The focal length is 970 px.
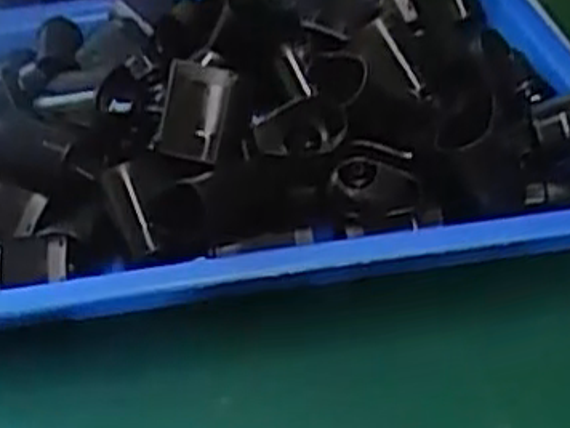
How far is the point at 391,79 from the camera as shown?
43.2 cm

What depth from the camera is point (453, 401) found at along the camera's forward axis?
36.3 cm

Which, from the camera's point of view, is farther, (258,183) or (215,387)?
(258,183)

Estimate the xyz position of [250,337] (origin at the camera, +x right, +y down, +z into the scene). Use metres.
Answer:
(-0.014, 0.050, 0.389)

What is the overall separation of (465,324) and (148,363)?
131 mm

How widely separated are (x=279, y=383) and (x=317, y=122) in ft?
0.400

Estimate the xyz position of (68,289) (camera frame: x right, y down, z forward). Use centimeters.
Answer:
(-8.4, 2.9, 36.9)

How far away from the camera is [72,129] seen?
0.445 metres

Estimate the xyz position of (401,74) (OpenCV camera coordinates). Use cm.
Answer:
(5.1, -6.1, 43.2)

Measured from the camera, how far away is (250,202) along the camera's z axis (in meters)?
0.409

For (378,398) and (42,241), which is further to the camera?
(42,241)

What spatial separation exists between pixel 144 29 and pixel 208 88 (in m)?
0.122

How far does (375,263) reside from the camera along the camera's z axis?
37.9cm

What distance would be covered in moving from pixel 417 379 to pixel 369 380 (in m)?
0.019

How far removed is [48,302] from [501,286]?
0.189 metres

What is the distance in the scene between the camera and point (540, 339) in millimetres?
385

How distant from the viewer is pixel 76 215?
422 millimetres

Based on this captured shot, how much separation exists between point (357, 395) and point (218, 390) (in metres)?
0.053

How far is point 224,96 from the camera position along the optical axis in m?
0.423

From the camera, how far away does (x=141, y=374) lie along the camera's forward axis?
0.371 m
